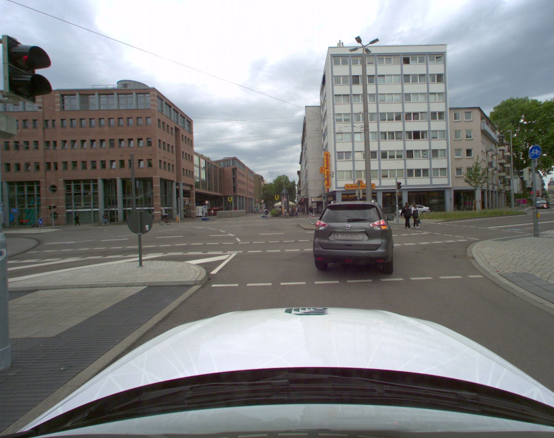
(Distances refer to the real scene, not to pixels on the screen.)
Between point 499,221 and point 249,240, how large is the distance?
1812 cm

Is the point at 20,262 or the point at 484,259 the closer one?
the point at 484,259

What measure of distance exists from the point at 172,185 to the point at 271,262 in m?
43.7

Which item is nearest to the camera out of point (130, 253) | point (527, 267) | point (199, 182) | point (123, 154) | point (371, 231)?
point (371, 231)

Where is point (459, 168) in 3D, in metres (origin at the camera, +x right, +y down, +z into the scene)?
(27.94, -7.54, 37.00)

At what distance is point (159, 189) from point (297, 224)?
2620 cm

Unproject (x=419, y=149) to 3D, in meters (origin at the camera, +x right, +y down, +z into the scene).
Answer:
(21.38, -10.24, 36.59)

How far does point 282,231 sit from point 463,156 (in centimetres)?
3496

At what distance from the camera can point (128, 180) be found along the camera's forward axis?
142 ft

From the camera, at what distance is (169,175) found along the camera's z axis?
149 ft

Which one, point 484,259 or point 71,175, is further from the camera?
point 71,175

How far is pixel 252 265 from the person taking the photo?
7.34 metres

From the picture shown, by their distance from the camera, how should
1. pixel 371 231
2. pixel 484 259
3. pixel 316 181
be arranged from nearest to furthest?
pixel 371 231, pixel 484 259, pixel 316 181

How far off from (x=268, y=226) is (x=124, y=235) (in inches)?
432

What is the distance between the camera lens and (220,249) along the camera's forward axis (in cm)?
1026

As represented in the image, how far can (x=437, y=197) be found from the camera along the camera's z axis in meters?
49.4

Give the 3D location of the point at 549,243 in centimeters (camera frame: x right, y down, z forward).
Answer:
(983, 88, 852)

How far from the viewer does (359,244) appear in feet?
17.3

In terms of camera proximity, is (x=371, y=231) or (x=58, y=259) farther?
(x=58, y=259)

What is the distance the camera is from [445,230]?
1430cm

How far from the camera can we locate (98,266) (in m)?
7.16

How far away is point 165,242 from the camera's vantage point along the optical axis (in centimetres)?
1344

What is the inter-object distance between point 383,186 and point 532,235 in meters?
27.0
